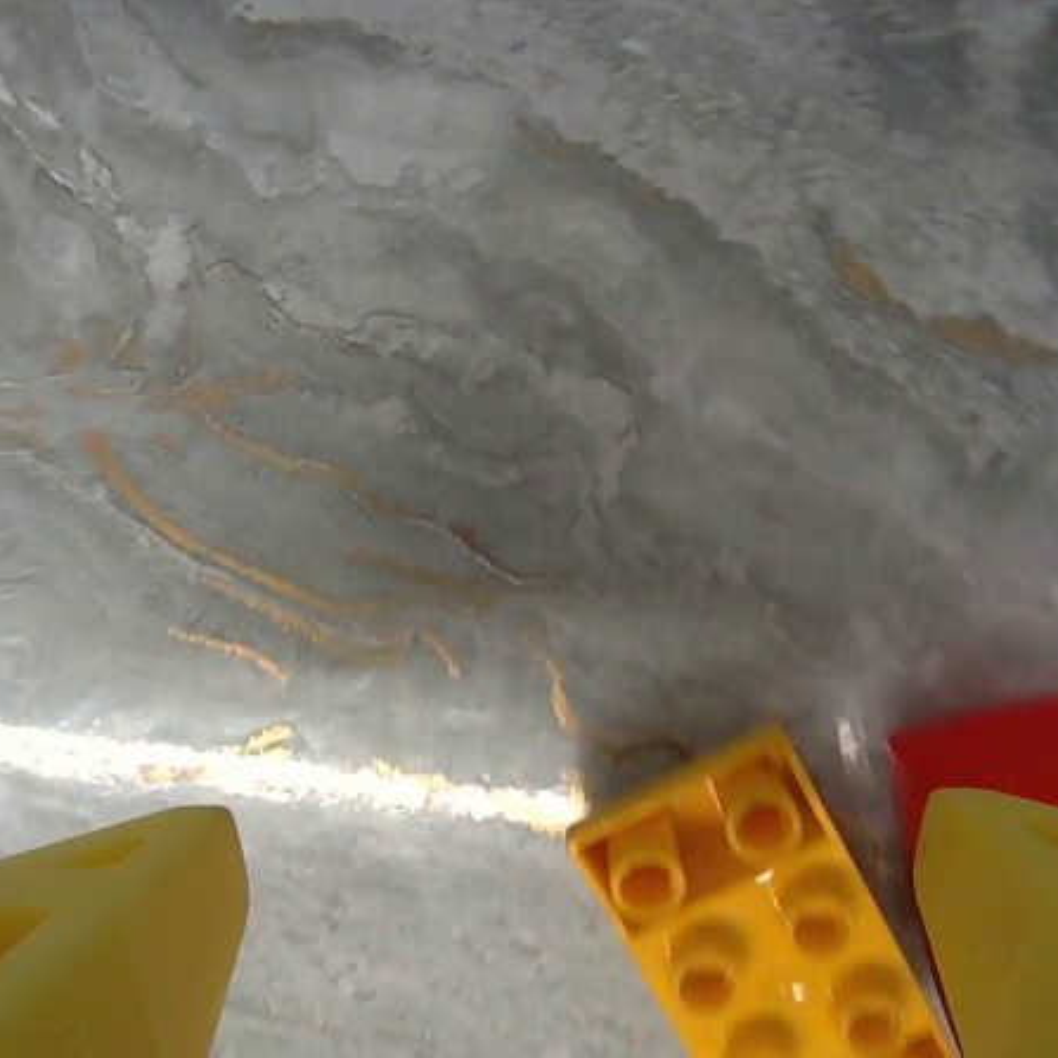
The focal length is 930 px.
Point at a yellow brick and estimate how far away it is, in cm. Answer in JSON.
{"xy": [742, 893], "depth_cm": 11.8}
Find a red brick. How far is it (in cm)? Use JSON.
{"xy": [1052, 763], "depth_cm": 11.7}
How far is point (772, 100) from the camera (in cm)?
12.1
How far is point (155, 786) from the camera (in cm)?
13.6
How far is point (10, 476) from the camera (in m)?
0.13
